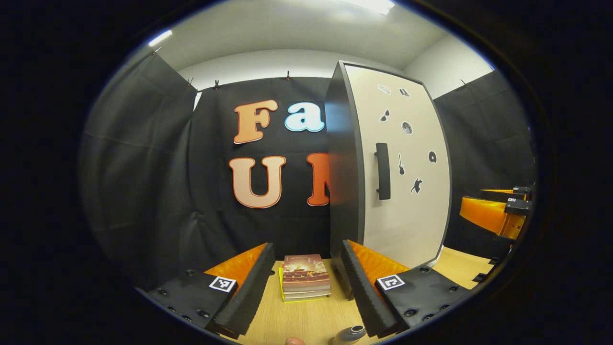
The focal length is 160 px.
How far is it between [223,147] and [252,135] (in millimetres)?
211

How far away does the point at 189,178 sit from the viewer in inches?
31.53

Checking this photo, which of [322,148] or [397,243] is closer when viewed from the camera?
[397,243]

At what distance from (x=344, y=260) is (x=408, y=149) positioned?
0.420 m

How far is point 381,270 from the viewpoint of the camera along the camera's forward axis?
0.079 metres

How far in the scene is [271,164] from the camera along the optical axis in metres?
0.864

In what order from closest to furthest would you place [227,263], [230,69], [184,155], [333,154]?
[227,263] < [333,154] < [184,155] < [230,69]

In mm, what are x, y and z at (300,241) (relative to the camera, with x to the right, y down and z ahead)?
(-21, 457, 842)

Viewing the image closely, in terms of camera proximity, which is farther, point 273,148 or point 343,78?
point 273,148

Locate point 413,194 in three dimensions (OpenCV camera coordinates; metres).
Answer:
(0.337, 0.068, 0.384)

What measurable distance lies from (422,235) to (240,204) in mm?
939

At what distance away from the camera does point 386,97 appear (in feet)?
1.253

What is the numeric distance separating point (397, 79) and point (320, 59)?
3.036 feet

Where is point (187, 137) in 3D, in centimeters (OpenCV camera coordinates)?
(-80.9, -29.6, 80.8)

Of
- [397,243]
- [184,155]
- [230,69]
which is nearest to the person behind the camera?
[397,243]

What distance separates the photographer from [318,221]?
0.845 metres

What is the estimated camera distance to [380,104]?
37.6 cm

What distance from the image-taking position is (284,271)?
0.504 m

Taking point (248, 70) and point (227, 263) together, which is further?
point (248, 70)

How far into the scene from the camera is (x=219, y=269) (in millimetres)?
83

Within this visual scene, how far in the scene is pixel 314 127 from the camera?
898mm

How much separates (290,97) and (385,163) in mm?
849

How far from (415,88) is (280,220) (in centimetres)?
102.4
